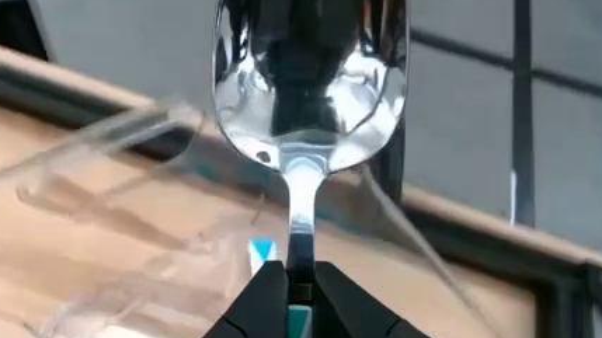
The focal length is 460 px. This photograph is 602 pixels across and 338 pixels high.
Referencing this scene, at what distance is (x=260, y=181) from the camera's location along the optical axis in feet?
0.918

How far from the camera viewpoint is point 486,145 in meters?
1.514

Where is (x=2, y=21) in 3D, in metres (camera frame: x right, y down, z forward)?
(-0.479, -0.237, 0.696)

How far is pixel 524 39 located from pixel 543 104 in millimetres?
335

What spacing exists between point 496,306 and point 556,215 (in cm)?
130.6

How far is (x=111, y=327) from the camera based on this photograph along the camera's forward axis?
21.2 centimetres

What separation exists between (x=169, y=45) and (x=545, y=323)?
144.3cm

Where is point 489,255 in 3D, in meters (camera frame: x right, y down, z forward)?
(0.105, 0.049, 0.264)

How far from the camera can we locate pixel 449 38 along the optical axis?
1796 mm

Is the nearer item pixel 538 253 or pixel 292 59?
pixel 292 59

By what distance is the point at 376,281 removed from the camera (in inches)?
9.93

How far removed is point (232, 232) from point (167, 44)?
138.0 centimetres

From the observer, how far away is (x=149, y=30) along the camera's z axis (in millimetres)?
1509

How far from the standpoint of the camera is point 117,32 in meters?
1.474

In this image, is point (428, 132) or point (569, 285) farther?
point (428, 132)

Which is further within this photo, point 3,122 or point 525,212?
point 525,212

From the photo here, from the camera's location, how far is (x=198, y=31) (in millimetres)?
1553

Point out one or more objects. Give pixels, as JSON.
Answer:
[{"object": "clear bin", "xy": [10, 253]}]
